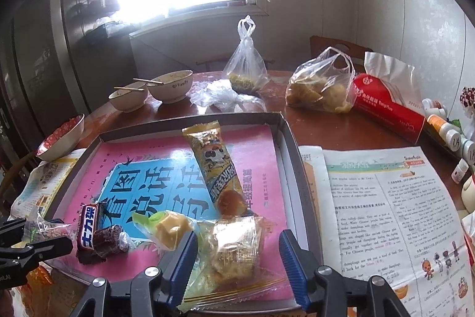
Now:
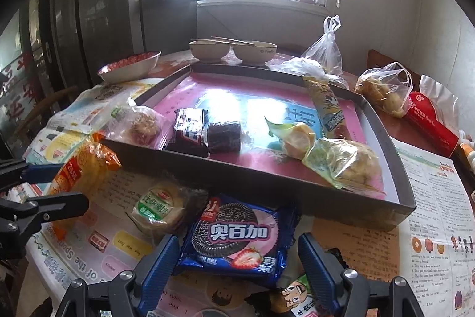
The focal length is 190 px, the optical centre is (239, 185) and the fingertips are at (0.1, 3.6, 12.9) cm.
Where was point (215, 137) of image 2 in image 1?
[99, 248]
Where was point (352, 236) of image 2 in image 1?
out of view
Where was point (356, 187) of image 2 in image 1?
[222, 297]
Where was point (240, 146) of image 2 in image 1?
[124, 248]
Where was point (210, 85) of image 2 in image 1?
[118, 155]
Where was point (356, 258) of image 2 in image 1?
out of view
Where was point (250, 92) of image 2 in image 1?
[152, 155]
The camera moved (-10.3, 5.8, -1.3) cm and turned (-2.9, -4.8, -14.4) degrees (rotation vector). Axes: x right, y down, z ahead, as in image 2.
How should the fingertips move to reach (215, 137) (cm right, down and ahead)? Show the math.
Same point in image 1: (99, 248)
Lens distortion: too large to triangulate
Estimated depth ≈ 15.5 cm
Right of the camera = (x − centre x) × depth ÷ focal length = (215 − 239) × 15.5 ÷ 190 = -2.0 cm
Down from the camera = (y − centre y) × depth ÷ focal length = (137 − 185) × 15.5 ÷ 190 = -3.9 cm
Offset = (right, down, depth) − fingertips = (-2.0, -3.9, 15.5) − (0.1, 3.6, 12.9) = (-2.1, -7.5, 2.6) cm
If I closed now, would that point be between the fingertips? no
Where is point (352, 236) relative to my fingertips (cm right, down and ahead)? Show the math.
Same point in image 1: out of view, so can't triangulate
Estimated depth ≈ 13.3 cm
Right of the camera ≈ 9.3 cm
Down from the camera ≈ 4.2 cm
Offset = (right, down, depth) − fingertips = (9.3, 4.2, 13.3) − (0.1, 3.6, 12.9) = (9.2, 0.6, 0.4) cm
If I closed now, would that point be between the fingertips? no
